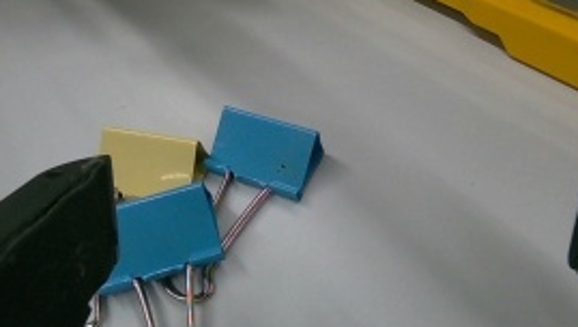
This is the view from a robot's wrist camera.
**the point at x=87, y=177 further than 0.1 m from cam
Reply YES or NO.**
NO

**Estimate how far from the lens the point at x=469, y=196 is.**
That's 0.177 m.

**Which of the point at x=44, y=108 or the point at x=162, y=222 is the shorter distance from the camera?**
Closer: the point at x=162, y=222

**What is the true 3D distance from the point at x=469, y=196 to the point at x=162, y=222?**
Best guess: 0.113 m.

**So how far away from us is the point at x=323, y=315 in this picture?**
I'd say 0.154 m.

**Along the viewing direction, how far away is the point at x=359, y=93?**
The point at x=359, y=93 sits about 0.219 m away.

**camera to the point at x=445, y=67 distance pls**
The camera is 0.225 m from the point at x=445, y=67.

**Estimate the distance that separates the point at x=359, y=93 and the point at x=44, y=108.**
Just about 0.156 m.

